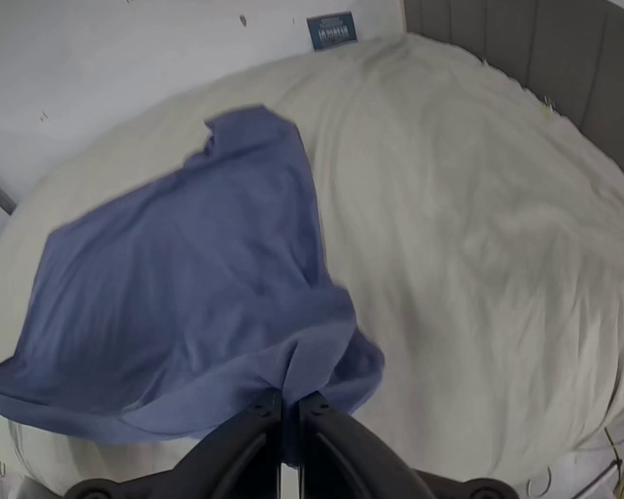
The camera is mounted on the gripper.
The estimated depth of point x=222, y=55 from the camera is 84 cm.
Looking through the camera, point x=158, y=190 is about 38 cm away.
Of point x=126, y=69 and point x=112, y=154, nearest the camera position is point x=112, y=154.
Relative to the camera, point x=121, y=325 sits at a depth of 28 cm.
